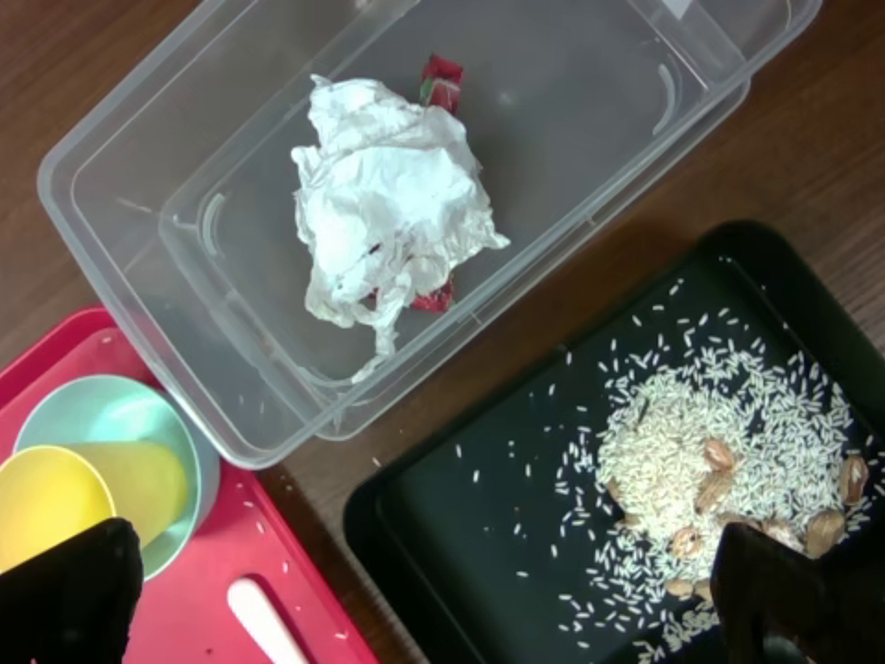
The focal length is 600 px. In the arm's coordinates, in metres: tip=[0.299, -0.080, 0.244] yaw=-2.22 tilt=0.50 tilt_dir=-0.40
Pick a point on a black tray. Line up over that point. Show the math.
Black tray: pixel (441, 552)
Where the gripper would land: (486, 413)
Offset right in the image ≈ -0.026 m
Offset up in the image ≈ -0.081 m
Image right, in the arm's axes = (cos(yaw), sin(yaw)) = (cos(-2.22), sin(-2.22)) = (-0.605, -0.797)
Image up, in the arm's axes = (-sin(yaw), cos(yaw)) = (0.797, -0.605)
Move = offset right * image right + offset up * image up = -0.026 * (-0.605, -0.797) + (-0.081) * (0.797, -0.605) = (-0.049, 0.070) m
Target = tip + move = (0.299, -0.080) + (-0.049, 0.070) = (0.250, -0.010) m
Length of the move = sqrt((-0.049)^2 + 0.070^2) = 0.085 m
Lined up already (within 0.02 m)? 0.085 >= 0.02, so no
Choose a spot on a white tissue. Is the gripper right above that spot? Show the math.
White tissue: pixel (391, 196)
Where the gripper would land: (486, 413)
Offset right in the image ≈ -0.047 m
Offset up in the image ≈ 0.116 m
Image right, in the arm's axes = (cos(yaw), sin(yaw)) = (cos(-2.22), sin(-2.22)) = (-0.605, -0.797)
Image up, in the arm's axes = (-sin(yaw), cos(yaw)) = (0.797, -0.605)
Move = offset right * image right + offset up * image up = -0.047 * (-0.605, -0.797) + 0.116 * (0.797, -0.605) = (0.121, -0.033) m
Target = tip + move = (0.299, -0.080) + (0.121, -0.033) = (0.420, -0.113) m
Length of the move = sqrt(0.121^2 + (-0.033)^2) = 0.125 m
Lined up (within 0.02 m)? 0.125 >= 0.02, so no
